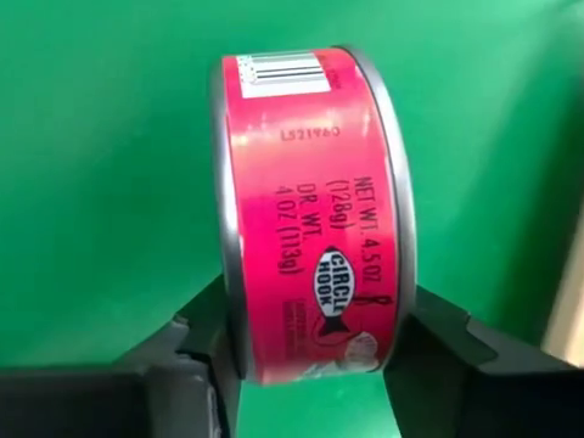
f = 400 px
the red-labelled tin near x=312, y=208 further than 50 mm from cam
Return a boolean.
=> true
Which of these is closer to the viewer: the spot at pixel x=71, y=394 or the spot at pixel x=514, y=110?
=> spot at pixel x=71, y=394
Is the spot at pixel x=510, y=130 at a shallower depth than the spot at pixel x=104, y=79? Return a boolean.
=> false
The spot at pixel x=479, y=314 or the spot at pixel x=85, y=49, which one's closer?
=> spot at pixel x=85, y=49
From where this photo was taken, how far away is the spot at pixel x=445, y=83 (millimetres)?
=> 242
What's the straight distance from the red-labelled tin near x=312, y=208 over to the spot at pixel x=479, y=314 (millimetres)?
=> 235
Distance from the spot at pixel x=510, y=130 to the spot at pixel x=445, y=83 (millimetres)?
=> 73
